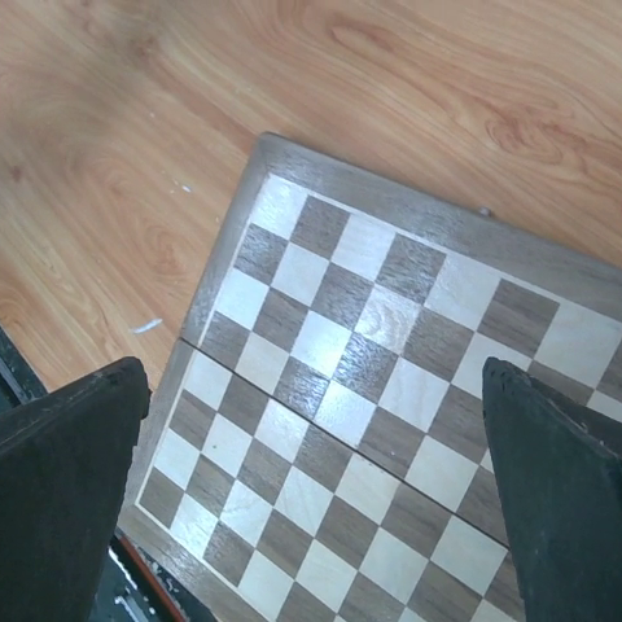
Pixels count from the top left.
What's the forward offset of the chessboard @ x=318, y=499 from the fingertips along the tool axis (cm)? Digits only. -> 3.7
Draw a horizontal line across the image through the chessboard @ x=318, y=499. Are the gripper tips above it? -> yes
